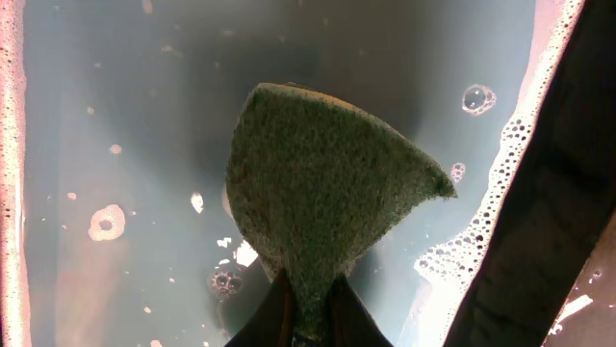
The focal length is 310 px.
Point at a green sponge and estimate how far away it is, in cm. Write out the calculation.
Position in the image: (330, 176)
Endpoints: (237, 125), (367, 248)
Size in the image = √((367 - 237)² + (248 - 125)²) = 179 px
Actual size ≈ 4.9 cm
Depth = focal length × actual size / size in the image = 310 × 4.9 / 179 = 8.5 cm
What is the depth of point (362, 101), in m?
0.104
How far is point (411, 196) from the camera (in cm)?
8.8
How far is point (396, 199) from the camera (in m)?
0.086
